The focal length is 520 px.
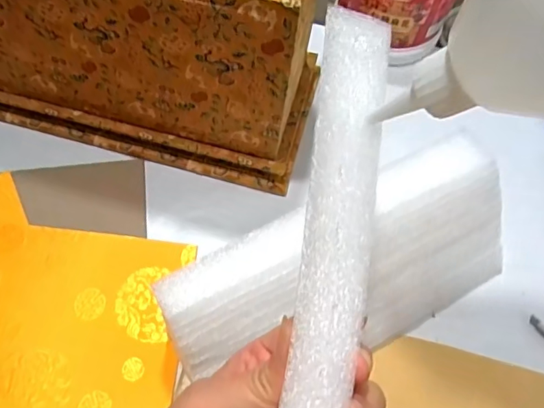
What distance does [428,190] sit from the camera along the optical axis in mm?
380

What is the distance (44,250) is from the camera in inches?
17.06

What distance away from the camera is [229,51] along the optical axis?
13.66 inches

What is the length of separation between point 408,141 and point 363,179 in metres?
0.196

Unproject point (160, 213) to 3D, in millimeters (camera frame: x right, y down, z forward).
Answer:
(-100, 8, 455)

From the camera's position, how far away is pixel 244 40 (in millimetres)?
335

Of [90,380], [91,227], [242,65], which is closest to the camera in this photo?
[242,65]

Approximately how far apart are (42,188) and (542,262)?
1.442 feet

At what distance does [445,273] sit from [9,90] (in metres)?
0.412

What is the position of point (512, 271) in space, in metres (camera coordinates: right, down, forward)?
(0.202, 0.056, 0.465)

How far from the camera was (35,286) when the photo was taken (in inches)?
16.40

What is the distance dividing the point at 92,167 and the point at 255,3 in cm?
23.7

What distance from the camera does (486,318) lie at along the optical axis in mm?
434

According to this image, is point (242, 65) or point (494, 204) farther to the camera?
point (494, 204)

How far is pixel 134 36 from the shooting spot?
35.8cm

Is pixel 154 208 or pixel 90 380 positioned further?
pixel 154 208

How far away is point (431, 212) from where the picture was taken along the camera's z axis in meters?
0.386

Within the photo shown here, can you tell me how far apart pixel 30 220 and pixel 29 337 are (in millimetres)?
102

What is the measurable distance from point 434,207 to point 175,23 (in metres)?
0.223

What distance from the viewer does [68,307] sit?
41.3 centimetres

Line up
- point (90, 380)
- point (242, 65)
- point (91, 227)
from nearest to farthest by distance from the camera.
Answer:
point (242, 65) → point (90, 380) → point (91, 227)

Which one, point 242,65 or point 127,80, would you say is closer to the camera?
point 242,65

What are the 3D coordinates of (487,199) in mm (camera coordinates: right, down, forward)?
(162, -5, 411)
